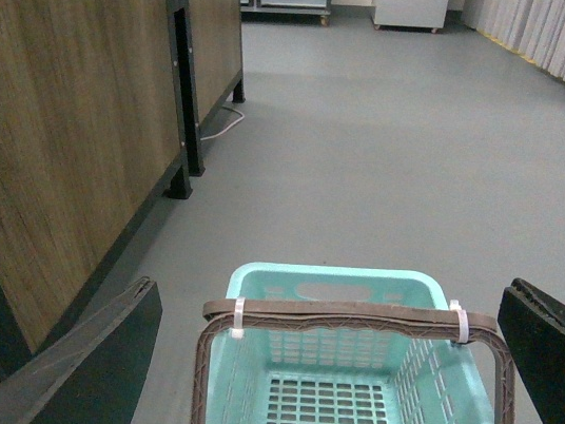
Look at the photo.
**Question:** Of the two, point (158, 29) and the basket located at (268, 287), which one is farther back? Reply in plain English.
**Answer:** In this photo, of point (158, 29) and the basket located at (268, 287), the more distant one is point (158, 29).

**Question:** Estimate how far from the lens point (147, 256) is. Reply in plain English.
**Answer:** Point (147, 256) lies at roughly 0.886 m from the camera.

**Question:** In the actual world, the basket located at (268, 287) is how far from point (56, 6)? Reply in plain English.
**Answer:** Measured in 3D, the distance from the basket located at (268, 287) to point (56, 6) is 0.473 m.

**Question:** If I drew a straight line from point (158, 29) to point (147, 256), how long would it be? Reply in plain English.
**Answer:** The real-world distance between point (158, 29) and point (147, 256) is approximately 0.480 m.

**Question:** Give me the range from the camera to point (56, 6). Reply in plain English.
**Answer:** Seen from the camera, point (56, 6) lies at a depth of 0.543 m.

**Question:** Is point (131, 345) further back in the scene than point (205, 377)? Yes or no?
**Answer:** No.

